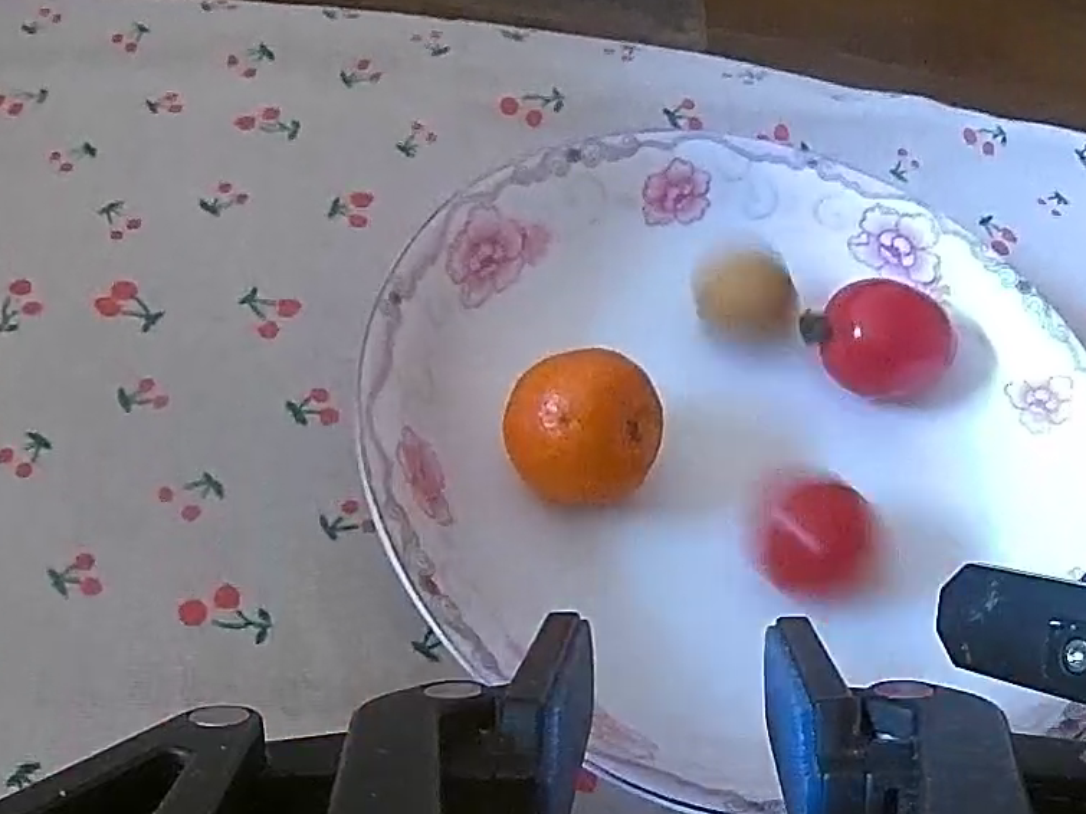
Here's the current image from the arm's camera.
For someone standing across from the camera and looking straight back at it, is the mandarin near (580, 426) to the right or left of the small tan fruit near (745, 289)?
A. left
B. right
B

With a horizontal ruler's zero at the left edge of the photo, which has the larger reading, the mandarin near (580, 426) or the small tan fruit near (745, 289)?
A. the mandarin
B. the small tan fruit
B

